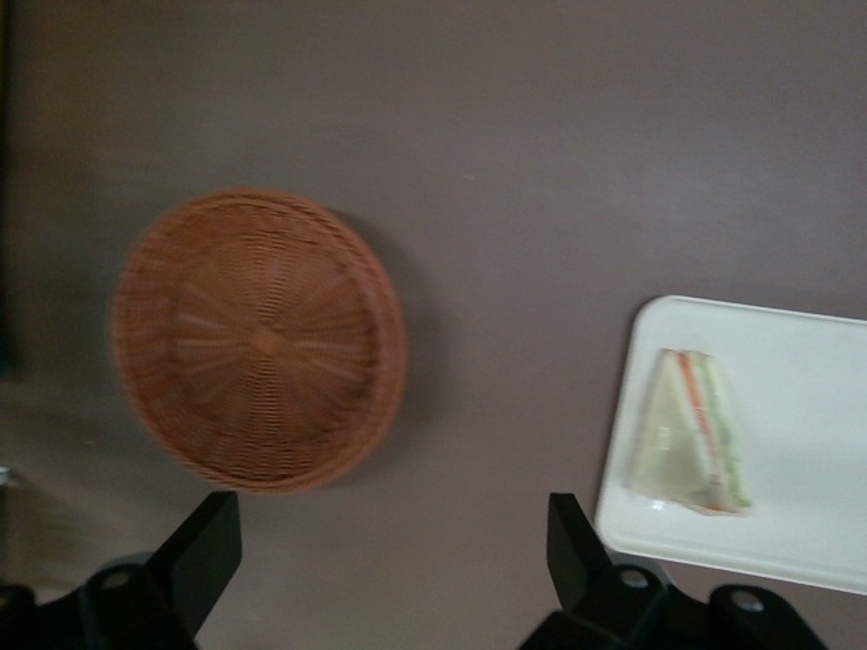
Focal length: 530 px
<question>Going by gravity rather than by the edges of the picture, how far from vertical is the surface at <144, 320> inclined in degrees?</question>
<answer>37 degrees</answer>
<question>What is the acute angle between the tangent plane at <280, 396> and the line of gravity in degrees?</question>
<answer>88 degrees</answer>
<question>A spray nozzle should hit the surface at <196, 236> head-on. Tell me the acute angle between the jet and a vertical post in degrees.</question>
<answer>53 degrees</answer>
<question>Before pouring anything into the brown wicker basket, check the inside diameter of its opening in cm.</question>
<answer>27.3 centimetres</answer>
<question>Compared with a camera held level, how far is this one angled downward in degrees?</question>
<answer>79 degrees</answer>
